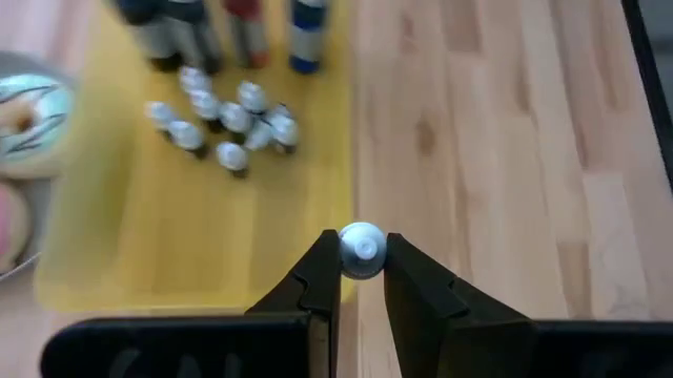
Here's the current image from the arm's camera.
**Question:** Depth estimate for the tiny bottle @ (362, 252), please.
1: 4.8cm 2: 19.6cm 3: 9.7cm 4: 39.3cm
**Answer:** 3

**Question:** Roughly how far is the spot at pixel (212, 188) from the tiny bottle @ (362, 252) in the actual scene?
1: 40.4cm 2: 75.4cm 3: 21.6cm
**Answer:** 3

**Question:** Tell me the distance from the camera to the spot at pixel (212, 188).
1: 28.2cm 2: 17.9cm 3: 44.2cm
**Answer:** 1

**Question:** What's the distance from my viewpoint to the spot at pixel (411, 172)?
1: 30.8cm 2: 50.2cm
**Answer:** 1

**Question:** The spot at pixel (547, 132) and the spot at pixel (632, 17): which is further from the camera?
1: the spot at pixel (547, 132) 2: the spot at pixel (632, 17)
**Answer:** 2

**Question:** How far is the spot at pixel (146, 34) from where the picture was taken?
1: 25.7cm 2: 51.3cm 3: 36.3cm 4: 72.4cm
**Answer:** 1

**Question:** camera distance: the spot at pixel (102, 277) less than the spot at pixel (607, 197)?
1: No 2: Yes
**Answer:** 2

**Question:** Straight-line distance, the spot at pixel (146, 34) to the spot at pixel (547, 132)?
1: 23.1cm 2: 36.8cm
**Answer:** 2

